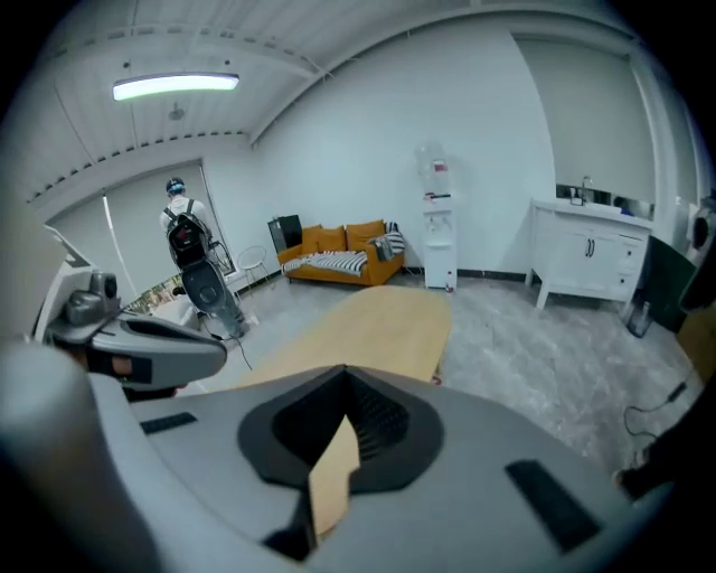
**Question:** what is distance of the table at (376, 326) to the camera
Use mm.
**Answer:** 593 mm, roughly.

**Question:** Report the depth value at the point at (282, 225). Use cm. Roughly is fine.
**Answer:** Somewhere near 245 cm.

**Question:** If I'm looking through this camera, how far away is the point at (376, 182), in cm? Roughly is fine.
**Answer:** 169 cm or so.

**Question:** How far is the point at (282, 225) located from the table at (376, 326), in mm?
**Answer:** About 2439 mm apart.

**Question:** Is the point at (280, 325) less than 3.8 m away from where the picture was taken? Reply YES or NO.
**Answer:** YES

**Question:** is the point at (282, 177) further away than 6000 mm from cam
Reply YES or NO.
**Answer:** NO

